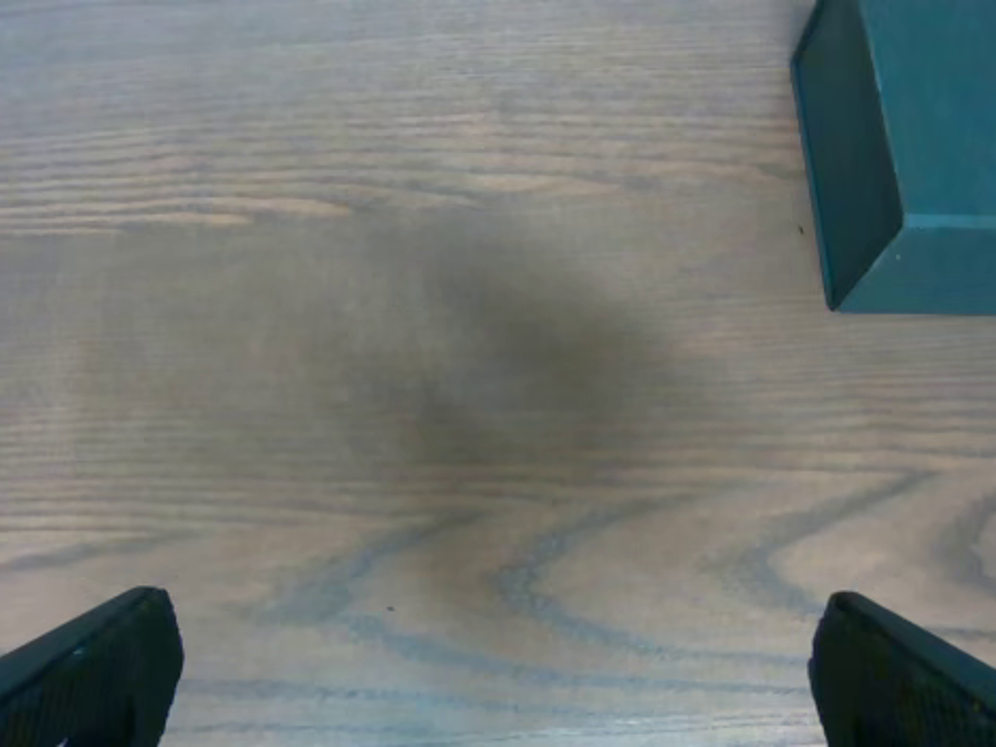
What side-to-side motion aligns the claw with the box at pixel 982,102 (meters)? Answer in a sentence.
The lateral move that lines the hand up with the box at pixel 982,102 is 0.224 m right.
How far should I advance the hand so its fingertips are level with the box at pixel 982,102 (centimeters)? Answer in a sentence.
Counting only the direction the gripper points, the box at pixel 982,102 is ahead of the jaw tips by 26.5 cm.
